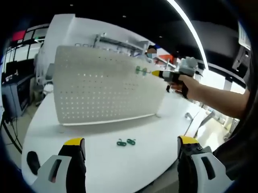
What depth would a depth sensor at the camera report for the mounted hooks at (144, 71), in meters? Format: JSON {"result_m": 0.459}
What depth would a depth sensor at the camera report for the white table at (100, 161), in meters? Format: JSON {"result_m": 0.236}
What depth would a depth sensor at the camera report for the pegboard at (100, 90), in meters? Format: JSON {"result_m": 0.375}
